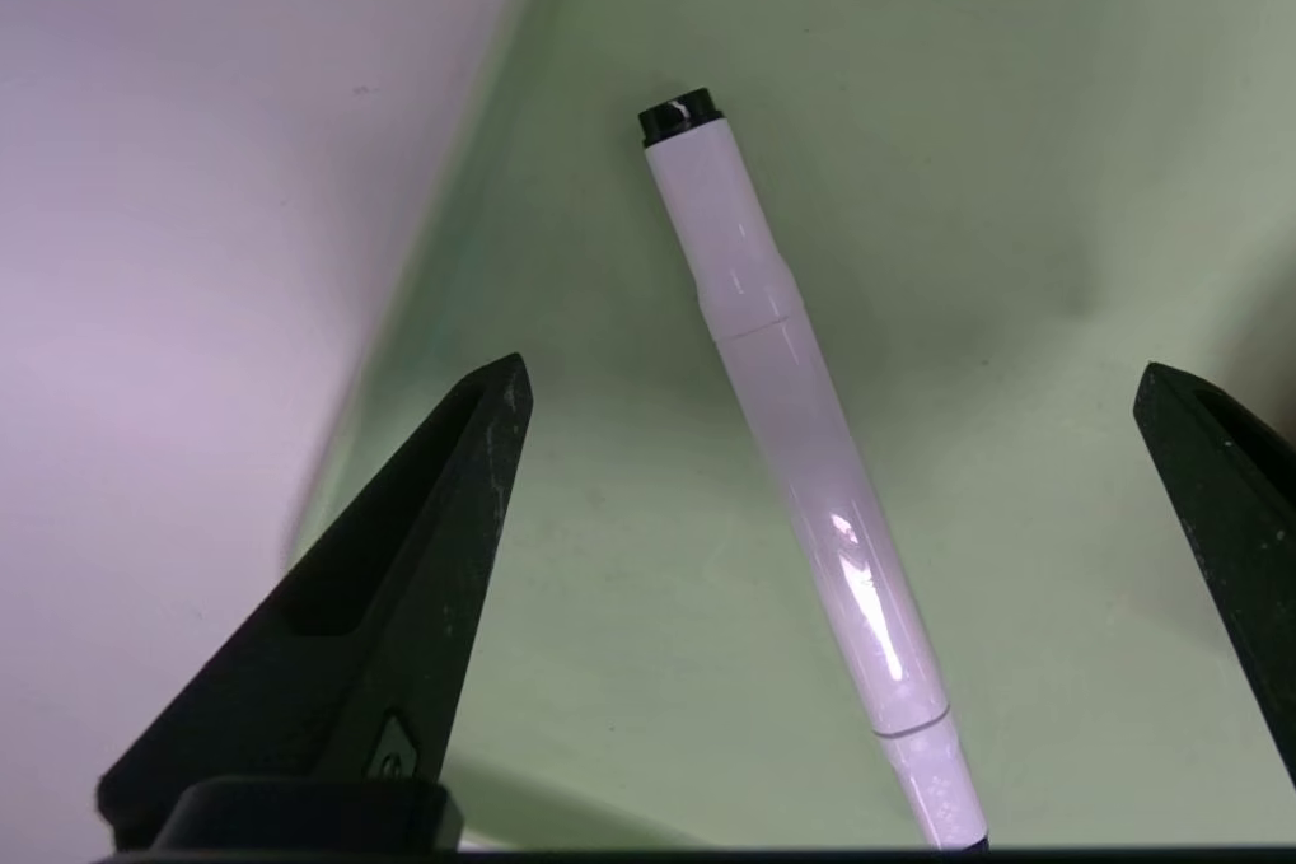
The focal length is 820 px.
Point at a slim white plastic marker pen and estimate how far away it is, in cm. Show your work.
Position in the image: (743, 276)
Endpoints: (782, 491), (860, 460)
Apparent size = sqrt((860 - 782)**2 + (491 - 460)**2) = 84 px
Physical size ~ 1.4 cm
Depth = focal length * physical size / apparent size = 820 * 1.4 / 84 = 13.7 cm
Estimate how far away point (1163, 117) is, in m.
0.134
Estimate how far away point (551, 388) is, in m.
0.143
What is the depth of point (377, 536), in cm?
8.5
